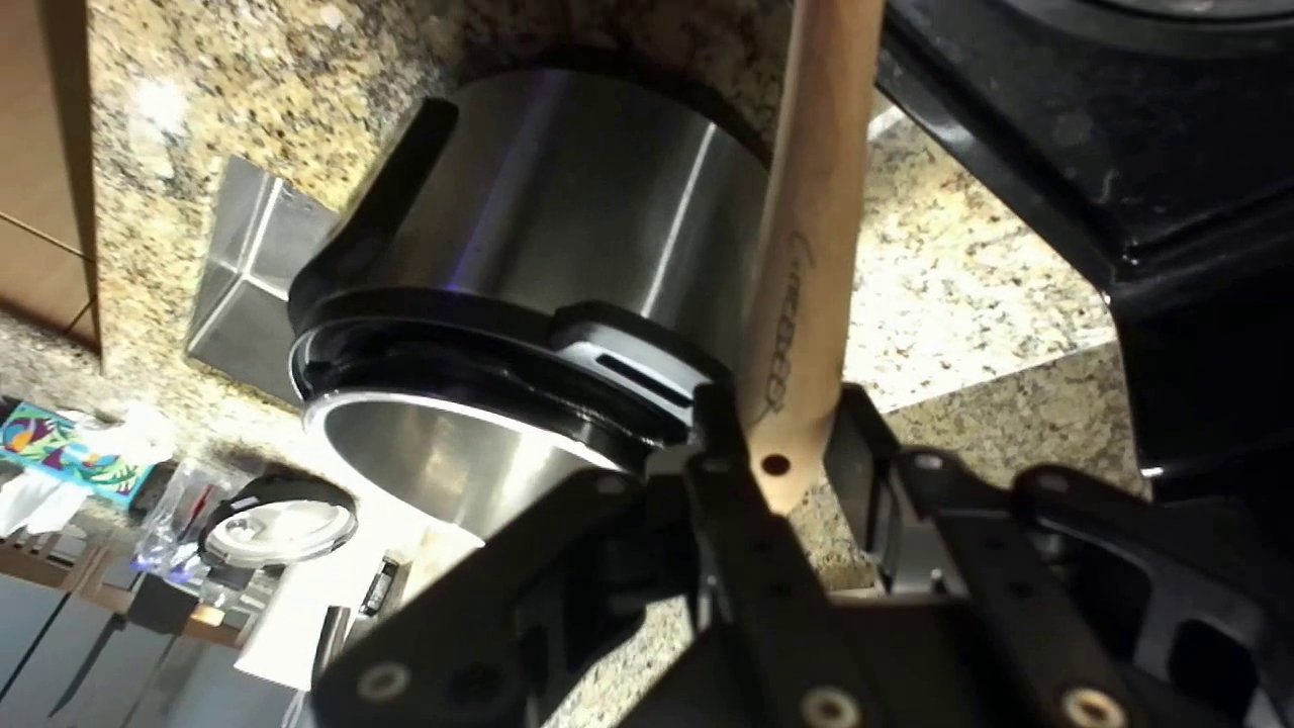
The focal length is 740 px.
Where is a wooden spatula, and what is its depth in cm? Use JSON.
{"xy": [813, 232], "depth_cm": 15.1}
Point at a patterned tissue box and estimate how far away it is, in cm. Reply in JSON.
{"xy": [77, 454], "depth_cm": 128.3}
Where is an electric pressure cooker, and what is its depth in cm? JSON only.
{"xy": [586, 192], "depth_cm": 31.9}
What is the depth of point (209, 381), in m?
0.975
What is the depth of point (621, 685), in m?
0.717
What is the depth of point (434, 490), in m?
0.429
